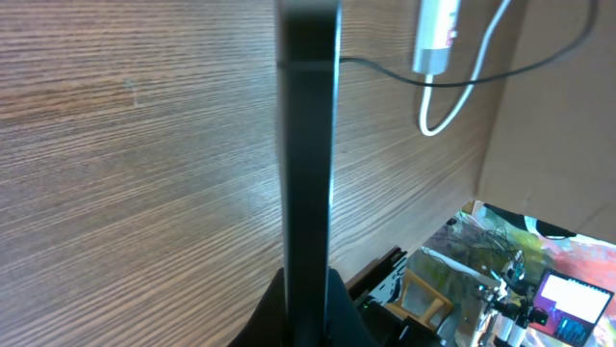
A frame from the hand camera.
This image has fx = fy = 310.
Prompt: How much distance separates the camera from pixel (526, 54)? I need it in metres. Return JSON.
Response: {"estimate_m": 0.658}

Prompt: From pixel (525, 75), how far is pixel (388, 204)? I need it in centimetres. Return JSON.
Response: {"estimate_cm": 46.9}

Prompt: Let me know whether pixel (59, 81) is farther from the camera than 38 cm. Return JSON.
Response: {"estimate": false}

